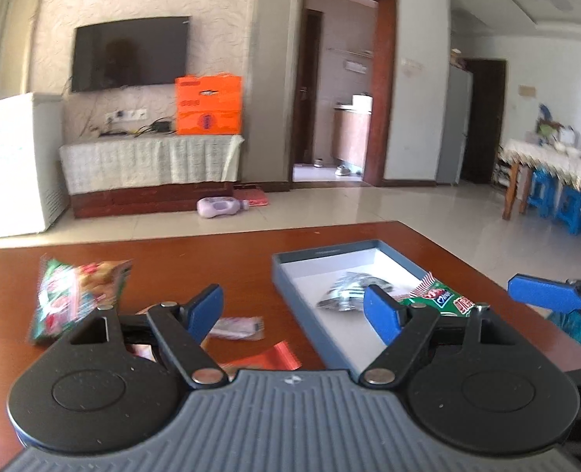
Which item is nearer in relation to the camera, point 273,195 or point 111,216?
point 111,216

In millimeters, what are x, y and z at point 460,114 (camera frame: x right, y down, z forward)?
(2090, -1470, 2887)

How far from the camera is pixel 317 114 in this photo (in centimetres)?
353.1

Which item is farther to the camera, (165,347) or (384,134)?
(384,134)

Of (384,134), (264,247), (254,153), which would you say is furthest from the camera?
(384,134)

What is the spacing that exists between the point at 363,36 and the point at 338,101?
1.08 m

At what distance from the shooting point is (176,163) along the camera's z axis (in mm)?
1662

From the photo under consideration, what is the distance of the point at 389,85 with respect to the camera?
2366 millimetres

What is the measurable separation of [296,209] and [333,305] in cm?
174.1

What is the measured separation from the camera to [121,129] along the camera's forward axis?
178.2 centimetres

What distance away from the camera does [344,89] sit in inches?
137.80

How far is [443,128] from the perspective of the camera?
2847 mm

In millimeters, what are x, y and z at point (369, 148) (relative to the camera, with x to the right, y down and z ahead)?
(805, -888, 2780)

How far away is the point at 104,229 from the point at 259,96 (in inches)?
57.21

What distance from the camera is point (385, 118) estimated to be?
250.4 centimetres

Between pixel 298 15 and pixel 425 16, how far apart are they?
1.54 m

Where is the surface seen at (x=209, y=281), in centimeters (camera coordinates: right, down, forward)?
(-10.8, 6.1, 37.5)

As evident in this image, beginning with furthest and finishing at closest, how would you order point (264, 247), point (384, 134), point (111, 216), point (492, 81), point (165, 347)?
point (492, 81) > point (384, 134) > point (111, 216) > point (264, 247) > point (165, 347)

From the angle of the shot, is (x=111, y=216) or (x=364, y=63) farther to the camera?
(x=364, y=63)

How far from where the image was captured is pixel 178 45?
1612mm

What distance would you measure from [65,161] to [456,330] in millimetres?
2031

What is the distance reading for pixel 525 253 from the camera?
5.035 feet

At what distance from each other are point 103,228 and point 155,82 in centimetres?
106.5
